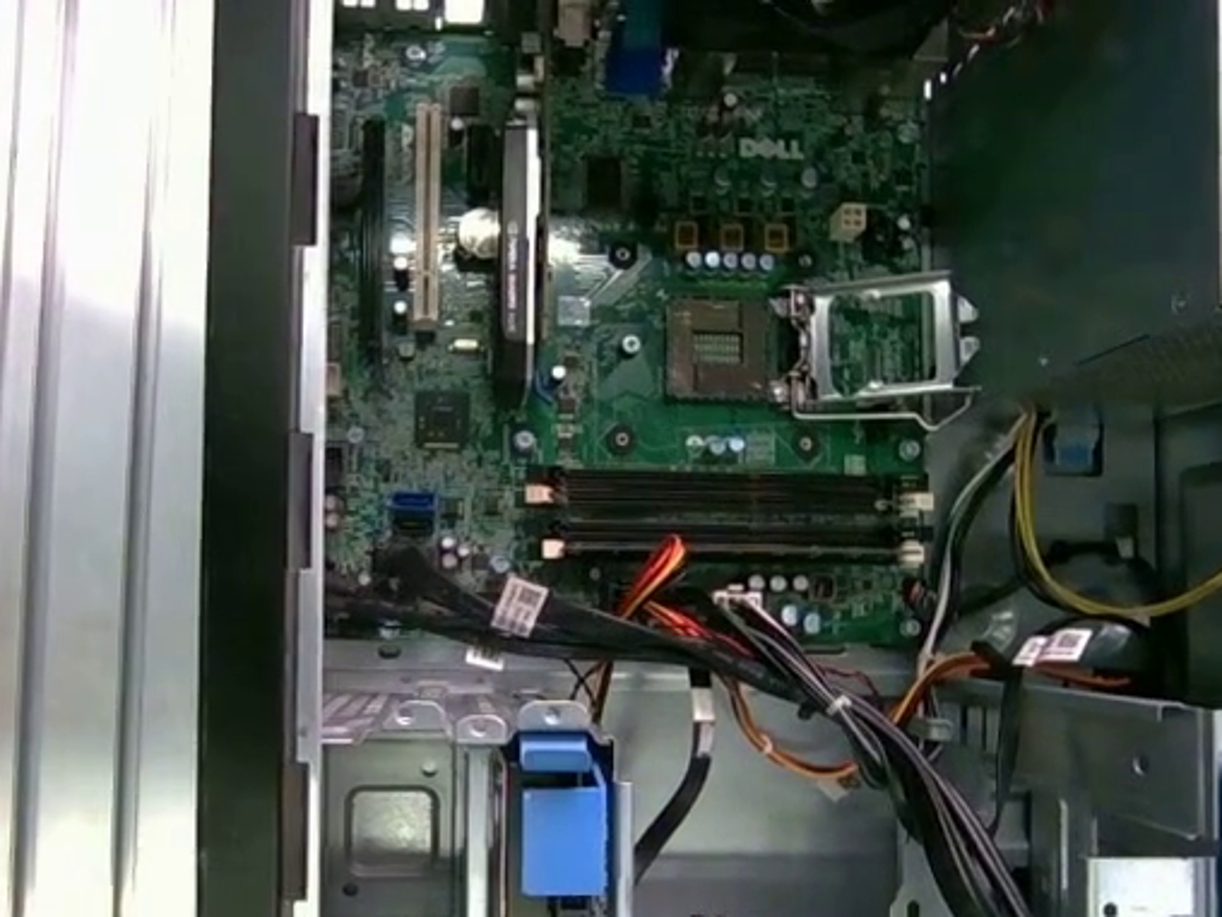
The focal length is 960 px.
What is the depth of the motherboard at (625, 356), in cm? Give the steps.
True size: about 20.5 cm
Edges: (616, 589), (638, 77)
Apparent size = sqrt((638 - 616)^2 + (589 - 77)^2) = 512 px
Depth = focal length * true size / apparent size = 960 * 20.5 / 512 = 38.4 cm
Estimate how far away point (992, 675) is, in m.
0.338
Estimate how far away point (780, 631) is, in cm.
33.3
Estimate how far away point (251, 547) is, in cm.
21.5
